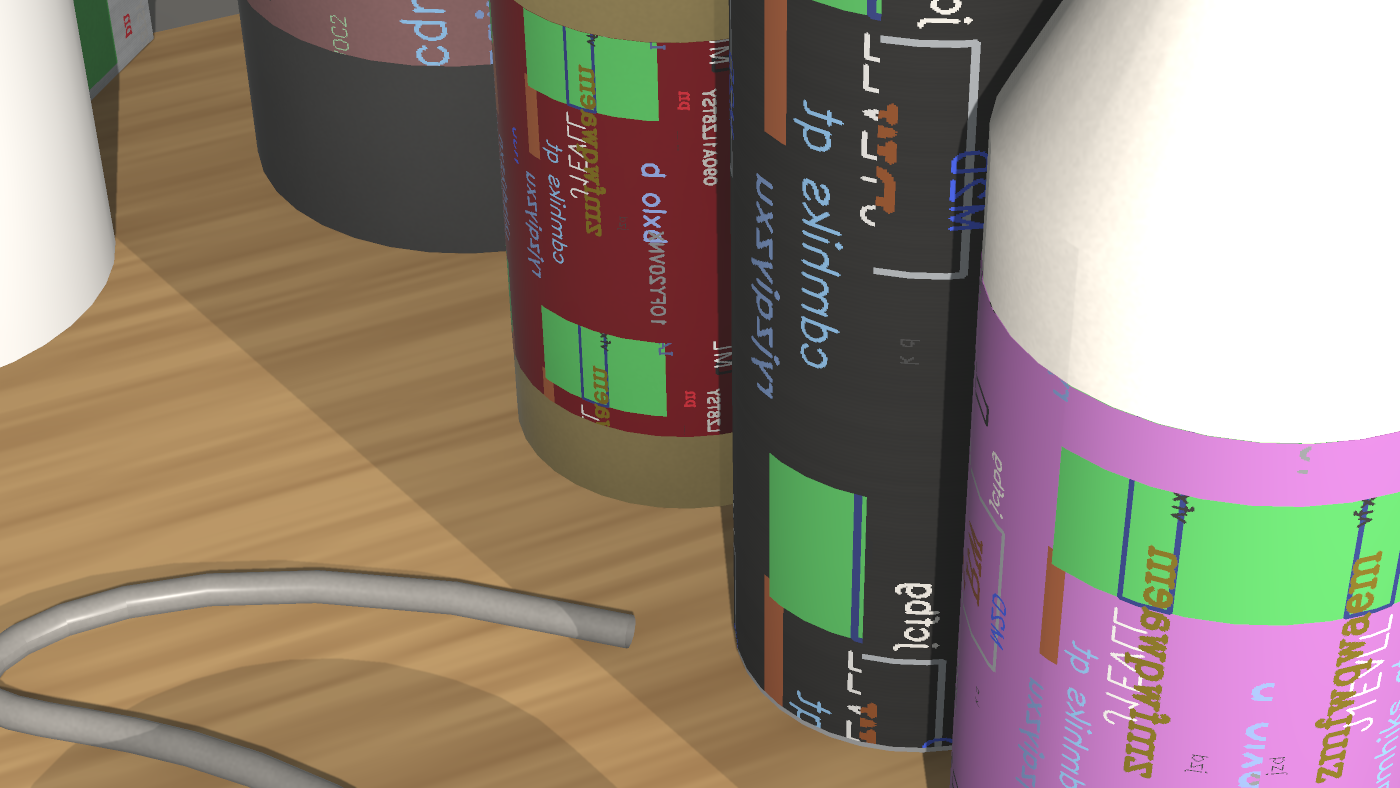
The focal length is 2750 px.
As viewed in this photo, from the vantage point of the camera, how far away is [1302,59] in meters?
0.273

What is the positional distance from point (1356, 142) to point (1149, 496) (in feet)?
0.151

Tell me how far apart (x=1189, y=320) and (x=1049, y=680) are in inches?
2.31

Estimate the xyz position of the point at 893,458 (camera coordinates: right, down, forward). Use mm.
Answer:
(26, 9, 366)

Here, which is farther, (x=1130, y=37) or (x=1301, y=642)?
(x=1301, y=642)

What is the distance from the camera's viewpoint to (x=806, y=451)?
372 mm

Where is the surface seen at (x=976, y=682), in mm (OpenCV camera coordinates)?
(34, 36, 341)

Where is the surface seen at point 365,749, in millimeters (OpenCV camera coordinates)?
(-49, 52, 406)

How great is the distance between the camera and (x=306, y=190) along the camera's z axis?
51.3cm

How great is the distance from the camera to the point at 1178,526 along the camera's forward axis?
0.299 metres

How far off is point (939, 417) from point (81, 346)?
0.620ft

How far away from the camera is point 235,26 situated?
1.883 feet

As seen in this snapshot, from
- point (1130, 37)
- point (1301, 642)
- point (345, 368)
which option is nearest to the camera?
point (1130, 37)

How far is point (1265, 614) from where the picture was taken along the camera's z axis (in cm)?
30.4

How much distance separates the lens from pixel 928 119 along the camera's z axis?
0.333 metres

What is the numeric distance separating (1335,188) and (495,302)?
0.241m

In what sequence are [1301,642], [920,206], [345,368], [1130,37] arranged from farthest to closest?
1. [345,368]
2. [920,206]
3. [1301,642]
4. [1130,37]

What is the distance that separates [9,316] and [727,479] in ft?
0.430

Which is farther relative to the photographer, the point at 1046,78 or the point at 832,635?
the point at 832,635

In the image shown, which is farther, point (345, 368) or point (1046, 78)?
point (345, 368)

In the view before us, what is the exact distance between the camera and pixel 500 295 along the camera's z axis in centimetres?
49.7

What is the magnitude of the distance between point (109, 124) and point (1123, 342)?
306 mm

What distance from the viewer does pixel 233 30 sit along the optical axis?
1.879 ft
